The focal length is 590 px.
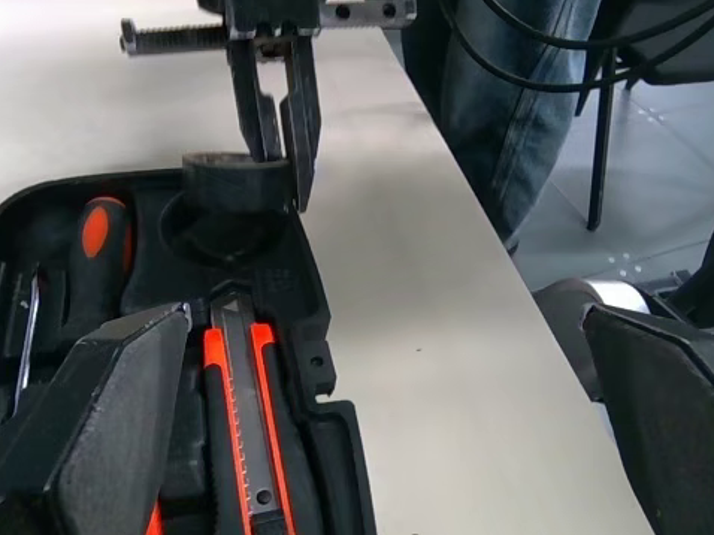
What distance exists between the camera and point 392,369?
0.833 ft

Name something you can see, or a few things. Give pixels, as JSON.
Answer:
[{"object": "chair", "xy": [698, 24]}]

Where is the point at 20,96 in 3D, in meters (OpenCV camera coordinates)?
(-0.209, -0.106, 0.364)

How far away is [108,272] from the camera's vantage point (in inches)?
9.79

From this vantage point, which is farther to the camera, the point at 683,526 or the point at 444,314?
the point at 444,314

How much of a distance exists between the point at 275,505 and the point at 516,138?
701mm

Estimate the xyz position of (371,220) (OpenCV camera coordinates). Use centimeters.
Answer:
(0.8, -2.5, 31.6)

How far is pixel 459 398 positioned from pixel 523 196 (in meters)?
0.662

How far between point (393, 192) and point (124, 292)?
0.512ft

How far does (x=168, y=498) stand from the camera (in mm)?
193

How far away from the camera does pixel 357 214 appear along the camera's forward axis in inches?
12.51

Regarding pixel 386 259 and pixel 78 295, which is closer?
pixel 78 295

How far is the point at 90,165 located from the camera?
1.056ft

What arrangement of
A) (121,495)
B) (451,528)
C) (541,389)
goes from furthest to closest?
(541,389) > (451,528) > (121,495)

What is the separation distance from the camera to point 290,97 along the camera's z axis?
245 mm

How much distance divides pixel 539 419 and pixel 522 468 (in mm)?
24

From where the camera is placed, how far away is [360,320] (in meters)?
0.270

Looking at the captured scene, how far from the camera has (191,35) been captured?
258mm
